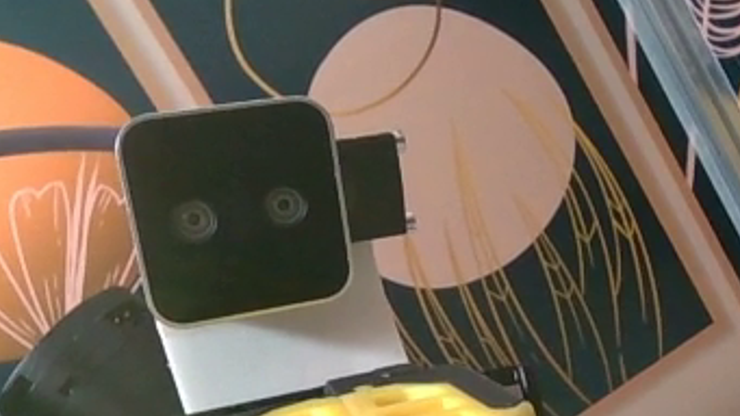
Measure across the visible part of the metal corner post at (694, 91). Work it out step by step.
Real span ≈ 5.4 cm
Edges: (672, 103), (726, 75)
Apparent span = √((726 - 672)² + (103 - 75)²) = 61 px
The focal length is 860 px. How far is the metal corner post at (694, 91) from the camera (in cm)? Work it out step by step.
Distance = focal length × real span / apparent span = 860 × 5.4 / 61 = 76.1 cm
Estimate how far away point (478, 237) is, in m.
0.79
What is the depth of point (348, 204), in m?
0.18
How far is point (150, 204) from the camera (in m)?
0.17
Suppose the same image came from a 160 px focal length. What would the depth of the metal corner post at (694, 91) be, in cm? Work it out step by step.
Distance = focal length × real span / apparent span = 160 × 5.4 / 61 = 14.2 cm
